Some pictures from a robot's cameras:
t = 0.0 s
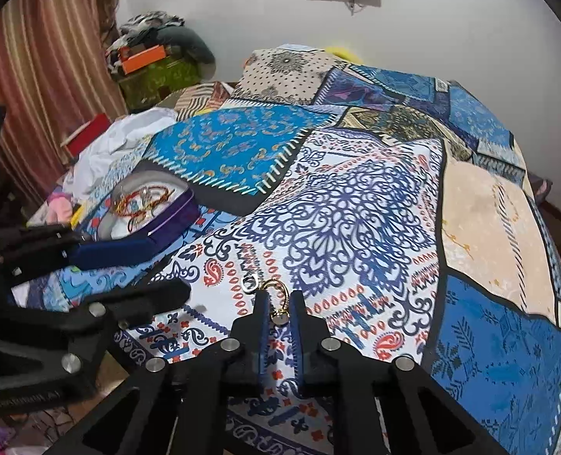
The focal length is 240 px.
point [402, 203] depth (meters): 0.158
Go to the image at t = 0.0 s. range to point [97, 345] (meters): 0.058
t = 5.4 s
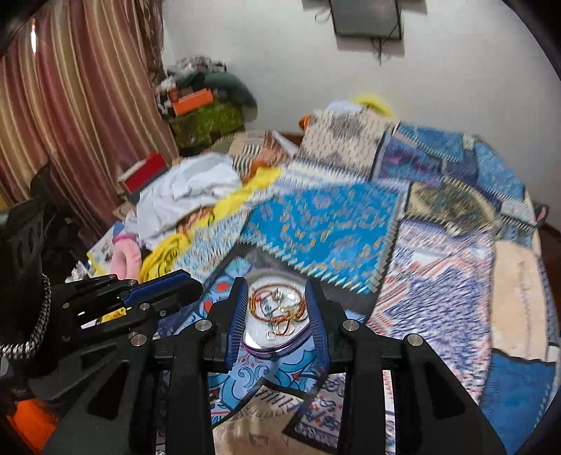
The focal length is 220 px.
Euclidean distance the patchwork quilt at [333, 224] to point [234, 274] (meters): 0.163
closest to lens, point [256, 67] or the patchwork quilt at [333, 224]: patchwork quilt at [333, 224]
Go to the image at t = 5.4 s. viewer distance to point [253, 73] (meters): 1.306
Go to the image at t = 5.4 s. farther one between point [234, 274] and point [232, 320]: point [234, 274]
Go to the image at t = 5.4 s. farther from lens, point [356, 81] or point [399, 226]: point [356, 81]
